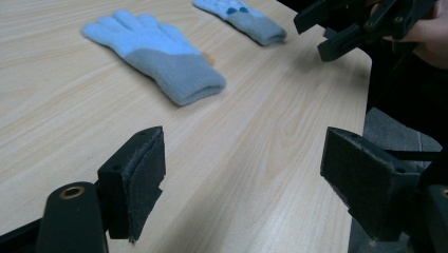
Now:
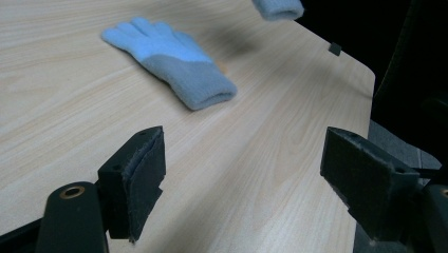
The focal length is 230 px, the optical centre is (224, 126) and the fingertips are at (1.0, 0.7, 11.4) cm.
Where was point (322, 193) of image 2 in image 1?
[317, 185]
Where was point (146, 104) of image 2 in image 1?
[131, 102]
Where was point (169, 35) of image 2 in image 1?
[154, 27]
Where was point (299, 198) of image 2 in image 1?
[293, 192]
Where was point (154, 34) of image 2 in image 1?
[138, 27]
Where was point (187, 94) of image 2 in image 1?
[173, 89]
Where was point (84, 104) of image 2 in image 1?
[64, 105]
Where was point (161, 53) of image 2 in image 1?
[145, 47]
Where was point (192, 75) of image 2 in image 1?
[178, 69]
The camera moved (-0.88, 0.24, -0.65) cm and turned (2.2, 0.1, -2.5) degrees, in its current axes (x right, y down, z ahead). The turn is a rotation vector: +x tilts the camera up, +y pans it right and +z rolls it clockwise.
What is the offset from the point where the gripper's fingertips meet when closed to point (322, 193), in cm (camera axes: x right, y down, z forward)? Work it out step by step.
Same point in image 1: (317, 185)
Lens distortion: small
Without the rotation = (317, 185) rotated by (-2.2, -0.1, 2.5) degrees = (315, 199)
Disparity in x = 315 - 322 = -7 px, too small to triangulate
Depth by eye ≈ 18.5 cm
Right of the camera = (x - centre x) · depth / focal length = (322 - 224) · 18.5 / 230 = 7.9 cm
Down from the camera = (y - centre y) · depth / focal length = (193 - 126) · 18.5 / 230 = 5.4 cm
Offset = (right, down, depth) - fingertips = (7.9, 5.4, 18.5) - (1.0, 0.7, 11.4) = (6.9, 4.7, 7.1) cm
Between the fingers? no
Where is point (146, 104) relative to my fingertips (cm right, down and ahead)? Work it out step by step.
Same point in image 1: (131, 102)
Lens distortion: small
Without the rotation = (131, 102) rotated by (-2.2, -0.1, 2.5) degrees = (132, 107)
Disparity in x = 132 - 146 = -14 px
Pixels from centre = 132 - 224 = -92 px
Depth = (focal length · move right - pixels from centre · move ahead) / disparity = (230 · (-0.88) - (-92) · (-0.65)) / (-14) = (-202.4 - 59.8) / (-14) = -262.2 / (-14) = 18.7 cm
Right of the camera = (x - centre x) · depth / focal length = (146 - 224) · 18.7 / 230 = -6.3 cm
Down from the camera = (y - centre y) · depth / focal length = (104 - 126) · 18.7 / 230 = -1.8 cm
Offset = (right, down, depth) - fingertips = (-6.3, -1.8, 18.7) - (1.0, 0.7, 11.4) = (-7.3, -2.5, 7.3) cm
Between the fingers? no
